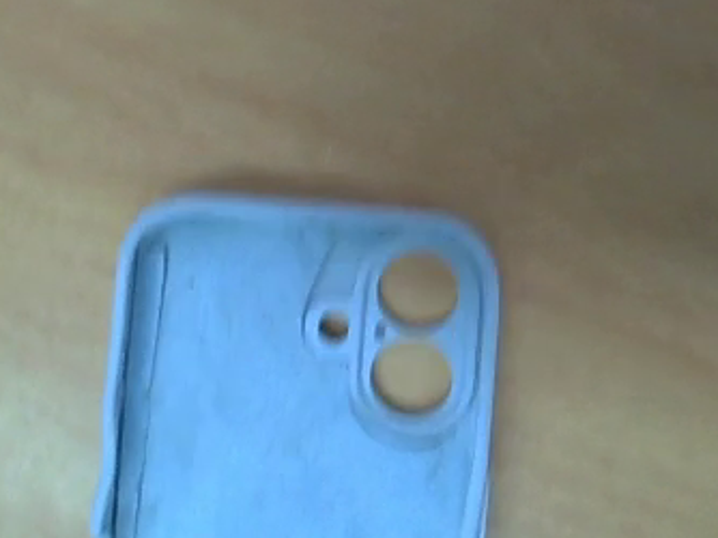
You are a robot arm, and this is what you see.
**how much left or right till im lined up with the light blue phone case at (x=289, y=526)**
1.2 centimeters to the left

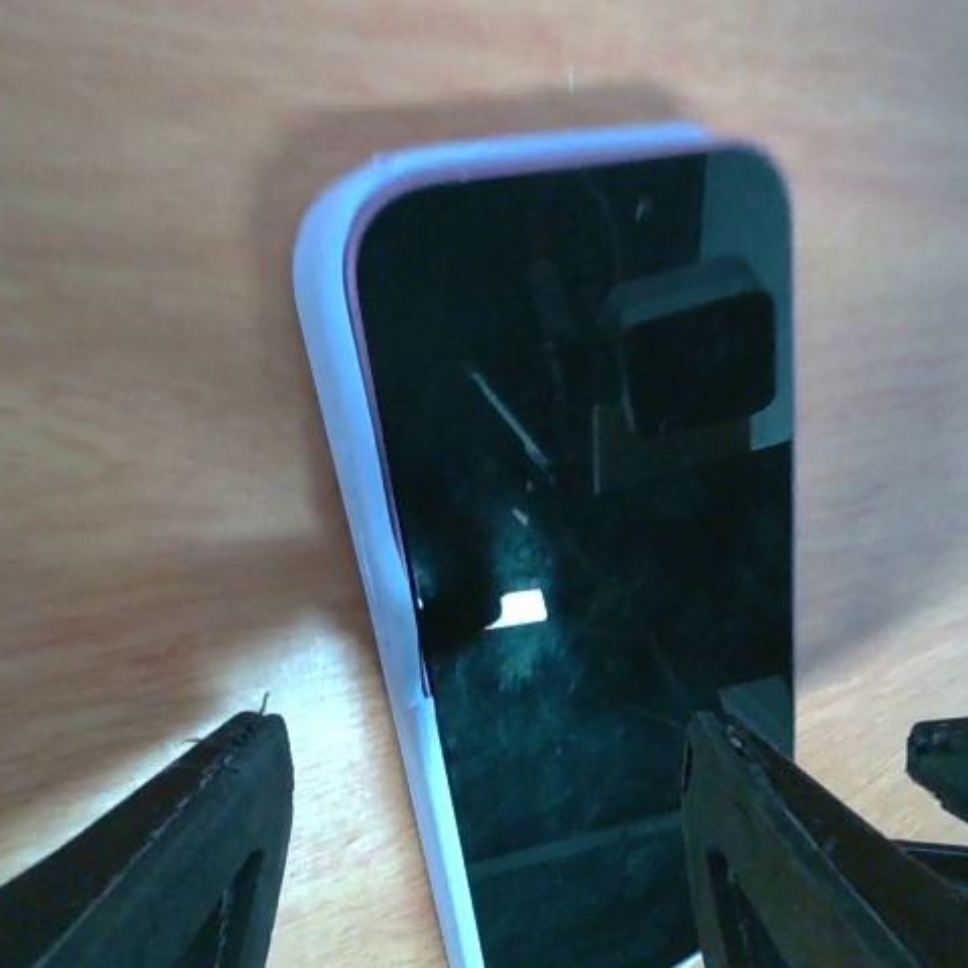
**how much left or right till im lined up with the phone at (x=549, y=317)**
0.8 centimeters to the right

